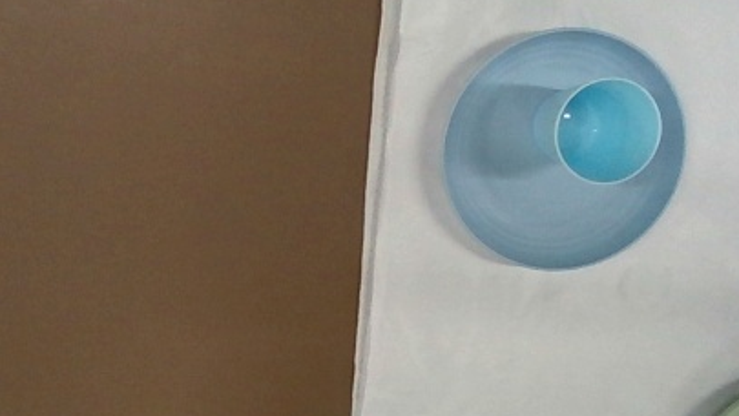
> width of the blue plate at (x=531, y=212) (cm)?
Roughly 19.5cm.
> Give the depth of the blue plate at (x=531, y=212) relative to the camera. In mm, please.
Approximately 598mm.
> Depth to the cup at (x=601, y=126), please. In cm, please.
Somewhere near 55.4cm.
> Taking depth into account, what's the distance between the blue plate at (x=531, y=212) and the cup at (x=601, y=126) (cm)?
~9.0cm
